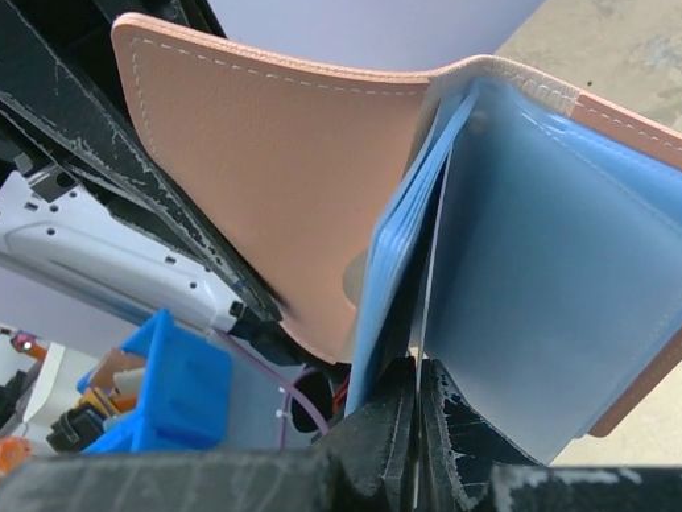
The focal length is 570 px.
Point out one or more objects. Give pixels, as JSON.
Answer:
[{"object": "thin credit card", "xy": [429, 298]}]

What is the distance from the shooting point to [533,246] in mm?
133

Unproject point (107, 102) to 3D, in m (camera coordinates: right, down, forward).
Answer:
(-0.055, -0.037, 0.148)

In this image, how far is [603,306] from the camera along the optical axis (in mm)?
127

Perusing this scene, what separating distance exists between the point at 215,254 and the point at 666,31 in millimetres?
523

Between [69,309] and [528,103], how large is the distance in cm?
88.7

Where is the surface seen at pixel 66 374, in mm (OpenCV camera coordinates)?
(-536, 235, 1213)

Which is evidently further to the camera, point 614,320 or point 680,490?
point 614,320

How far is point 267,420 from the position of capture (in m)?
0.666

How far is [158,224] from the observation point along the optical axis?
185 millimetres

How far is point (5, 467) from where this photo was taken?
824 mm

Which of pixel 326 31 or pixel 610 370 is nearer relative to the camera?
pixel 610 370

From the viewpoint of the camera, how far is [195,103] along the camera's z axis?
0.115m

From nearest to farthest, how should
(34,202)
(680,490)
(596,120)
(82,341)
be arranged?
(680,490)
(596,120)
(34,202)
(82,341)

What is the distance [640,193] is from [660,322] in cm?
3.1

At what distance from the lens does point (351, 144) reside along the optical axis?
0.367 ft

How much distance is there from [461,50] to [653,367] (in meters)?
0.676

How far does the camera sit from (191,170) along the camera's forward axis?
13.0 cm
